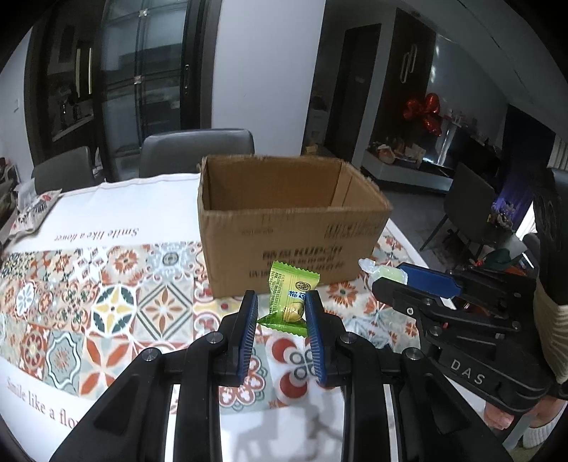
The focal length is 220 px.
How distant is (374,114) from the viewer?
2.108 metres

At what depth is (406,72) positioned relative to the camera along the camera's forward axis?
1.646m

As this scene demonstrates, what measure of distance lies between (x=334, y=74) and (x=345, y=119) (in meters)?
0.844

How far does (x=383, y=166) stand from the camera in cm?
206.0

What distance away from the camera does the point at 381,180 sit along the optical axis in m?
2.284

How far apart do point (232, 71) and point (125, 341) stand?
1.302 metres

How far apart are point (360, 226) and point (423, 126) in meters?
2.647

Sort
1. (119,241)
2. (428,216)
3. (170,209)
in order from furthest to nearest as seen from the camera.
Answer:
(428,216) → (170,209) → (119,241)

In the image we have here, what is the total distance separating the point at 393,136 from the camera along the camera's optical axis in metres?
2.235

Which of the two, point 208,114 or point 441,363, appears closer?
point 441,363

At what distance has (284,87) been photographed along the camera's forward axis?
3.634ft

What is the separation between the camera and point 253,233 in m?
0.222

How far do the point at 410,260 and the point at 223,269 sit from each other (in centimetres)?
37.6

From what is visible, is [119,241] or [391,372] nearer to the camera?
[391,372]

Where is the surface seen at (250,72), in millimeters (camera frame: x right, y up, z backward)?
(-187, 908, -1002)

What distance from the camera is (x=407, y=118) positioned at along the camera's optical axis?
2.002 meters

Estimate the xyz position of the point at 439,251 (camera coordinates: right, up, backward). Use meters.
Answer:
(1.423, -0.170, -1.626)

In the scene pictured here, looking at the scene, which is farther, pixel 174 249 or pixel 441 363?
pixel 174 249

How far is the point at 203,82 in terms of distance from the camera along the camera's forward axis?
97.3 cm

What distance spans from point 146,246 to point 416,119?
281.7 centimetres

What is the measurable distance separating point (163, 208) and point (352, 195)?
15.50 inches

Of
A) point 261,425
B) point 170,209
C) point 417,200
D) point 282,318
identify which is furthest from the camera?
point 417,200

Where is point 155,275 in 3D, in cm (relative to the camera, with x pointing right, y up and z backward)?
(-20.5, -7.0, -30.2)
